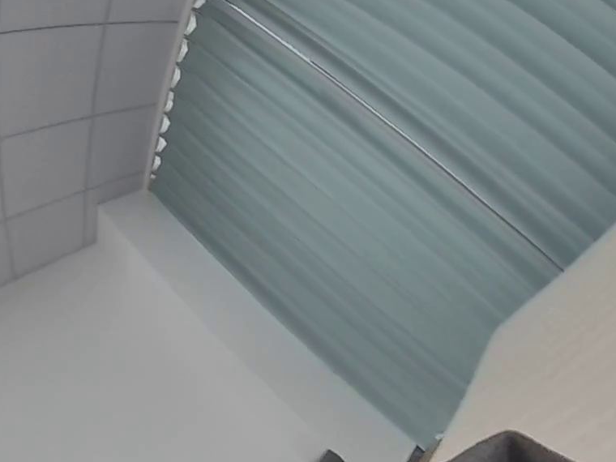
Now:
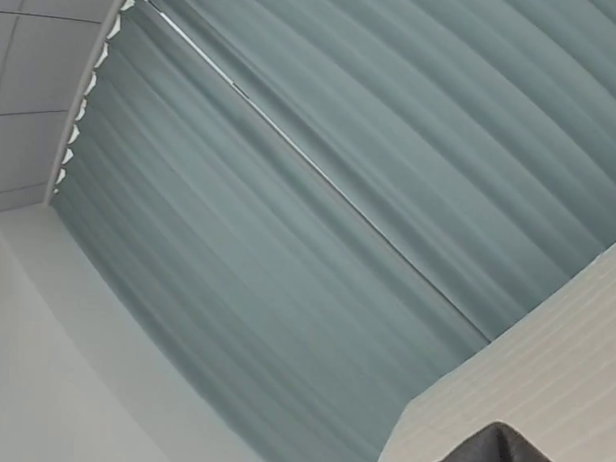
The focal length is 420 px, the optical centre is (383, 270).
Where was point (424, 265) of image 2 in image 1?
[500, 207]
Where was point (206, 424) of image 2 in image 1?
[311, 369]
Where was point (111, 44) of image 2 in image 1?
[190, 39]
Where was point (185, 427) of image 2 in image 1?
[293, 373]
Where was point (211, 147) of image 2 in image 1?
[298, 122]
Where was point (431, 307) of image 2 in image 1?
[509, 244]
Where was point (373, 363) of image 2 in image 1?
[460, 299]
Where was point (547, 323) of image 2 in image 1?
[610, 246]
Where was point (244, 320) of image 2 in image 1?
[341, 272]
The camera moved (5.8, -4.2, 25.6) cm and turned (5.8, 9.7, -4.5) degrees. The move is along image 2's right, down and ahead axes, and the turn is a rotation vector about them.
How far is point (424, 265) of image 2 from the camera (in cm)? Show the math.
In image 1: (500, 207)
Lens distortion: small
Without the rotation = (500, 207) rotated by (-5.8, -9.7, 4.5) degrees = (428, 258)
Disparity in y = 258 - 265 = -7 px, too small to triangulate
Depth by eye ≈ 171.2 cm
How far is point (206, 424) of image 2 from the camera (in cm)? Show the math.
In image 1: (311, 369)
Lens distortion: too large to triangulate
Depth by eye ≈ 234.8 cm
